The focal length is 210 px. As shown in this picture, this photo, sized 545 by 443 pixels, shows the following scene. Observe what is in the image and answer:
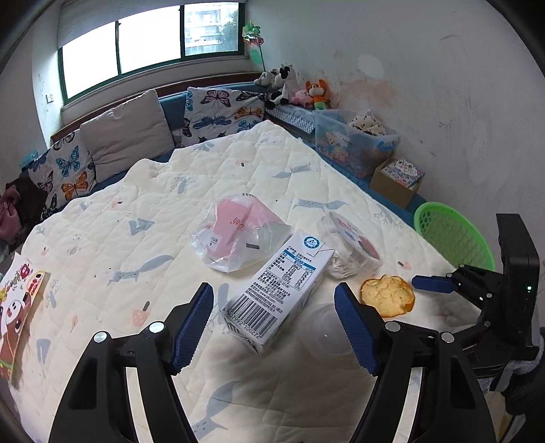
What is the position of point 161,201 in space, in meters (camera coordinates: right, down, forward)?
(-0.192, -0.054, 0.329)

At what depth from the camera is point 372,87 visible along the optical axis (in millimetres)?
884

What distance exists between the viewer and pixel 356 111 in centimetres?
106.2

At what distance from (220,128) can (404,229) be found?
1.303 metres

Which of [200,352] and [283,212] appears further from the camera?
[283,212]

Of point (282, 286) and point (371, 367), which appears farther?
point (282, 286)

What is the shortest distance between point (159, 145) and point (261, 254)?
1317 millimetres

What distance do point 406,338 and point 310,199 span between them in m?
0.291

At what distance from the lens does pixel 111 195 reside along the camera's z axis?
1.126ft

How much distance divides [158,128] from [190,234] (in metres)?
1.239

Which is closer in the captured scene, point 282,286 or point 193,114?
point 282,286

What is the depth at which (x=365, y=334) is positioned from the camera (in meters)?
0.075

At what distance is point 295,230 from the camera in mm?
288

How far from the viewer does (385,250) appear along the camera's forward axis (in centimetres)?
26.4

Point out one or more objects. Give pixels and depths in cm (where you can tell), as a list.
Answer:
- picture book (20, 307)
- clear toy bin (354, 143)
- green perforated basket (453, 235)
- milk carton (278, 290): 15.3 cm
- clear fruit tub (351, 245)
- clear plastic cup (329, 331)

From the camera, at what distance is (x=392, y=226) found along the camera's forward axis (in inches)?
11.70

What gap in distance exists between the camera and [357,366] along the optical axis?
0.162 m

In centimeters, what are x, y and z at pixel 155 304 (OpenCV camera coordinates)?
(-13.1, 8.2, 20.2)
